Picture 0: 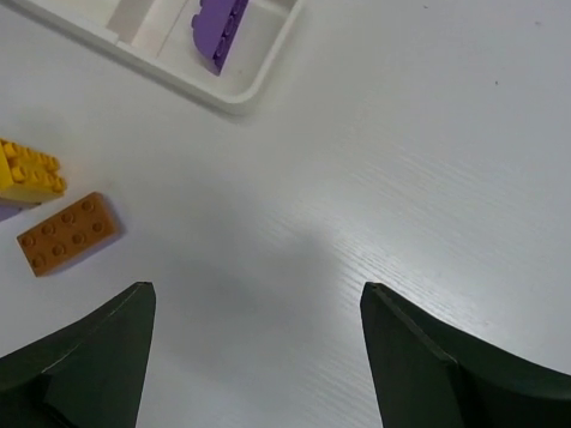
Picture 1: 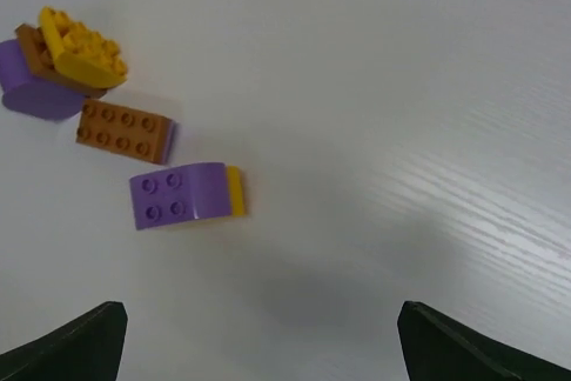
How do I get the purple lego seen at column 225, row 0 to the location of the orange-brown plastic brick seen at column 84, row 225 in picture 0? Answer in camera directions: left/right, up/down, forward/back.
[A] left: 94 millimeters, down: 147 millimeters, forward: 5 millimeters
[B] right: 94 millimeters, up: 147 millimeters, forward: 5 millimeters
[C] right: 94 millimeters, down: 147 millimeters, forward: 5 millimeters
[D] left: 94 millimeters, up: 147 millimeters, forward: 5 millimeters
A
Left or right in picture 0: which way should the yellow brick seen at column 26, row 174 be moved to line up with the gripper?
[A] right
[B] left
A
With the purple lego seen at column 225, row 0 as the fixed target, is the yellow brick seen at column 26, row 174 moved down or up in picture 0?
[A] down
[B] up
B
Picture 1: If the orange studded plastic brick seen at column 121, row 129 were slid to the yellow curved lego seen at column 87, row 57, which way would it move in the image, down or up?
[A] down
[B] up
B
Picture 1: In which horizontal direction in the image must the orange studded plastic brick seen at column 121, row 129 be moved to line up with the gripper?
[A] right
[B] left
A
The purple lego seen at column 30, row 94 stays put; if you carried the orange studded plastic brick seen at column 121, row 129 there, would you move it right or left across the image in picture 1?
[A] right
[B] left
B
